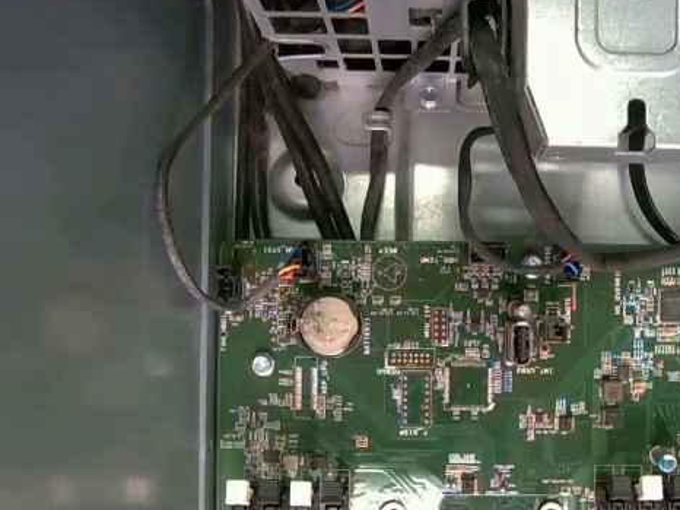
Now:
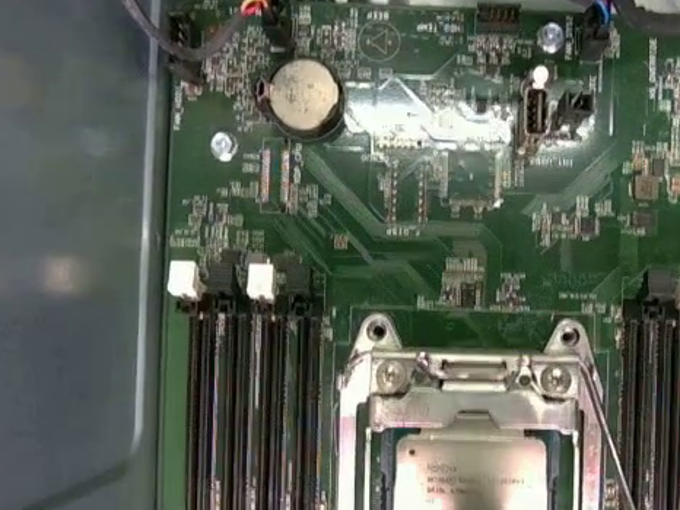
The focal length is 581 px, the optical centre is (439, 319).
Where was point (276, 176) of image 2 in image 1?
[307, 388]
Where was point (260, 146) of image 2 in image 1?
[293, 363]
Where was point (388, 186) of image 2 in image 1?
[400, 395]
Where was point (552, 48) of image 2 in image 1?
[534, 275]
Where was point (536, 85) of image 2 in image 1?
[519, 322]
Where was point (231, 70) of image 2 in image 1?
[266, 300]
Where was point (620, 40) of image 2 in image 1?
[590, 266]
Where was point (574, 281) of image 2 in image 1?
[554, 469]
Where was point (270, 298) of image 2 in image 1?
[308, 506]
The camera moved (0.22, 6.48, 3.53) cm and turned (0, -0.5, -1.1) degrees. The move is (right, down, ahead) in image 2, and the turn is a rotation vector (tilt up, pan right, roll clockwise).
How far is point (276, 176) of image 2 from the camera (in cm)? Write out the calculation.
In image 1: (307, 388)
Lens distortion: small
Without the rotation = (307, 388) rotated by (0, 0.5, 1.1) degrees = (311, 385)
Parallax in y = 385 - 176 = 209 px
Pixels from centre = 385 - 319 = 66 px
Depth = (focal length * move down - pixels from centre * move ahead) / parallax = (581 * 6.48 - 66 * 3.53) / 209 = (3764.88 - 232.98) / 209 = 3531.9 / 209 = 16.9 cm
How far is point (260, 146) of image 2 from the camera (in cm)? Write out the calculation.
In image 1: (293, 363)
Lens distortion: small
Without the rotation = (293, 363) rotated by (0, 0.5, 1.1) degrees = (298, 360)
Parallax in y = 360 - 146 = 214 px
Pixels from centre = 360 - 319 = 41 px
Depth = (focal length * move down - pixels from centre * move ahead) / parallax = (581 * 6.48 - 41 * 3.53) / 214 = (3764.88 - 144.73) / 214 = 3620.15 / 214 = 16.9 cm
